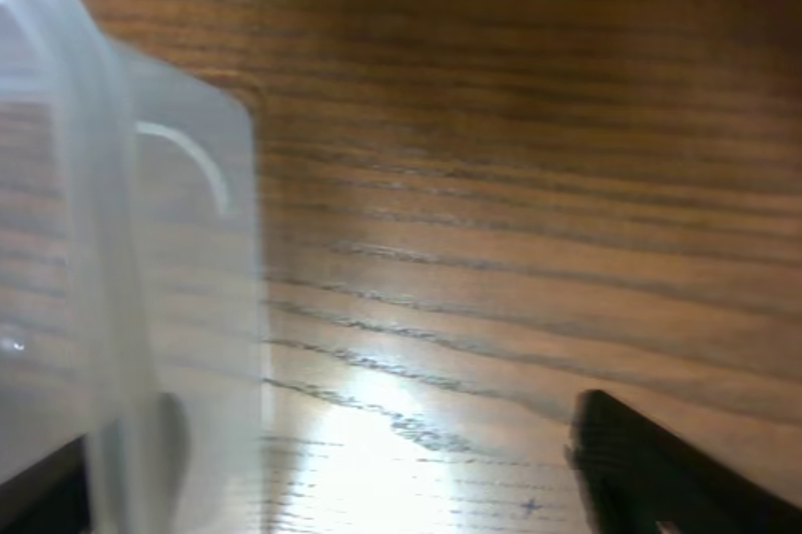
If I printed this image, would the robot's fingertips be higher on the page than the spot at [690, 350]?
no
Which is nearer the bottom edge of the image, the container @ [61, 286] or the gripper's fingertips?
the gripper's fingertips
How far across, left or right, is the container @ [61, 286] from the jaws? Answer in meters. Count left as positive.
+0.102
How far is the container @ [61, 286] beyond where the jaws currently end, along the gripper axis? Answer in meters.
0.077
